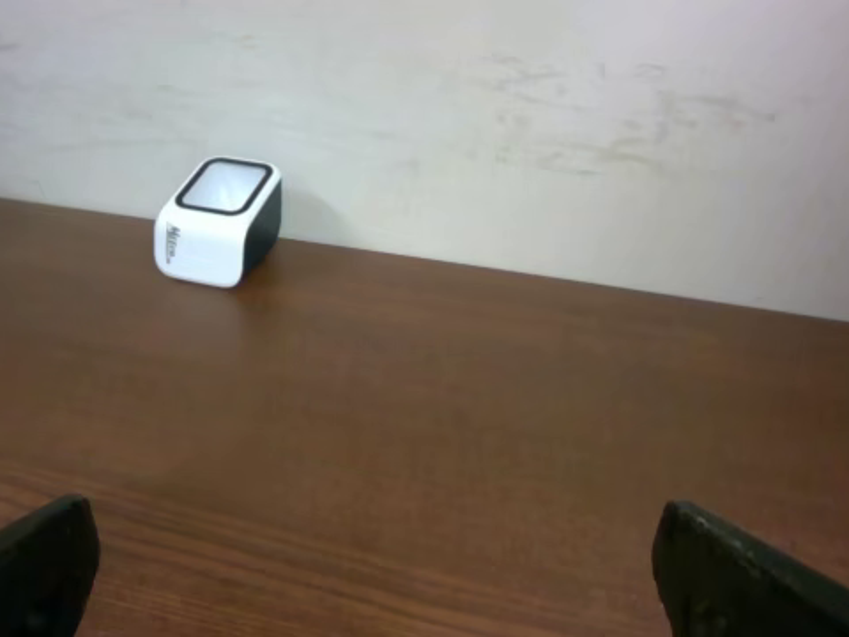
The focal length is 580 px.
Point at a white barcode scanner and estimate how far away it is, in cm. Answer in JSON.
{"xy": [220, 218], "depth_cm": 51.8}
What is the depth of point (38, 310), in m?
0.48
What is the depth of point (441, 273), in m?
0.60
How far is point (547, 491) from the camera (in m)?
0.34
